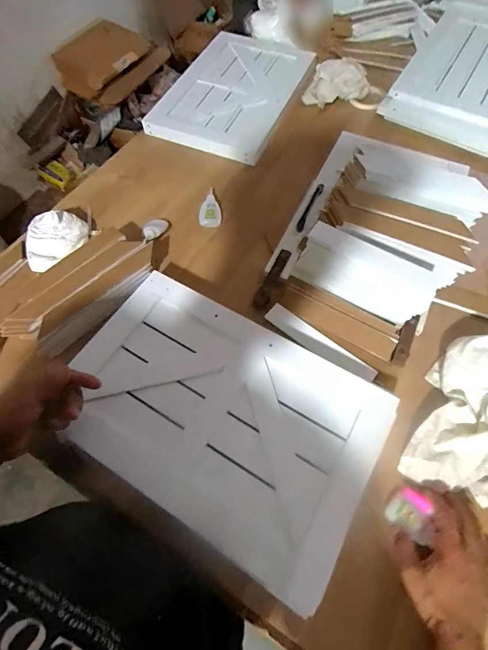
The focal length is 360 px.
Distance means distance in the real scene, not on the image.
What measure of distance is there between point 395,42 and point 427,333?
864 millimetres

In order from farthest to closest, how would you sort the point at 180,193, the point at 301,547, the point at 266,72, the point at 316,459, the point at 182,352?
1. the point at 266,72
2. the point at 180,193
3. the point at 182,352
4. the point at 316,459
5. the point at 301,547

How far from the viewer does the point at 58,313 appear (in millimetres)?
538

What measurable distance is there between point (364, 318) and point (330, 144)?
44.3cm

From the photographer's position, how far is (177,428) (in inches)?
18.51

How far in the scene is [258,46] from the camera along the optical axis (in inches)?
35.58

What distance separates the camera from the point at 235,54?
0.88m

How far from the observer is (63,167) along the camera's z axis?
5.161 feet

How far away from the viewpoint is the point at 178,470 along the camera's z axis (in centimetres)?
45.0

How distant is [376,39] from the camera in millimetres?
941

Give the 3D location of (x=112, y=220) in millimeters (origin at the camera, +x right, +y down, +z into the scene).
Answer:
(-257, -204, 700)

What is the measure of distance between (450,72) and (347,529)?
95.5cm

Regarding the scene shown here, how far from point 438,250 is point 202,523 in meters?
0.53

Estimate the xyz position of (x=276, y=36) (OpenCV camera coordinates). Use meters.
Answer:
(0.084, -0.750, 0.928)

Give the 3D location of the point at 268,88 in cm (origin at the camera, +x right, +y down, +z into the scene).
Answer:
(5.7, -55.5, 83.7)

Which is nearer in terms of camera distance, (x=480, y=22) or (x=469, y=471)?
(x=469, y=471)

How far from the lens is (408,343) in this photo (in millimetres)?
554

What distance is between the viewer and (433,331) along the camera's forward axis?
58.1 centimetres

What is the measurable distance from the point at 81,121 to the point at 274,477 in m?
1.72

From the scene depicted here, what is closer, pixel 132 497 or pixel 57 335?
pixel 132 497

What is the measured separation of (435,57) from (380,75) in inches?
5.09

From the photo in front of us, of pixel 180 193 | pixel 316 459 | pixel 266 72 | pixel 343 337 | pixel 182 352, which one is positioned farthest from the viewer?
pixel 266 72

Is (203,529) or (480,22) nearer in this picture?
(203,529)
